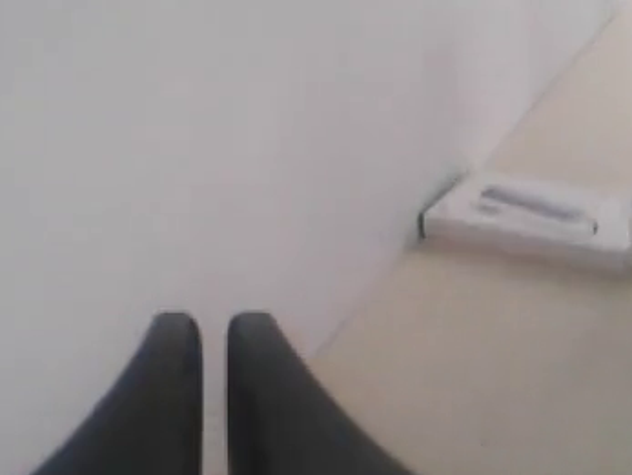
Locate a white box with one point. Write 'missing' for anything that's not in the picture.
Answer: (532,219)
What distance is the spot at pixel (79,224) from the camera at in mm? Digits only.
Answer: 443
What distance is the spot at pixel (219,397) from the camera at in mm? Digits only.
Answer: 105
